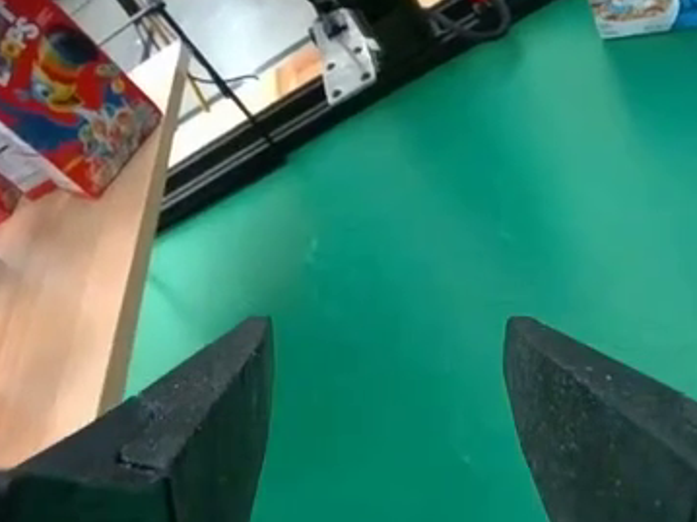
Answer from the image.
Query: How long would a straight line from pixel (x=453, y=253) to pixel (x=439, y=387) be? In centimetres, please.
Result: 9.4 cm.
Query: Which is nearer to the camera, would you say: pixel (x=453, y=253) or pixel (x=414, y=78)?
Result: Pixel (x=453, y=253).
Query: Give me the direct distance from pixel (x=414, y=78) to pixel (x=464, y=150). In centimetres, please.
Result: 12.3 cm.
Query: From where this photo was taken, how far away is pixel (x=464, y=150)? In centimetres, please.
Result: 46.2 cm.
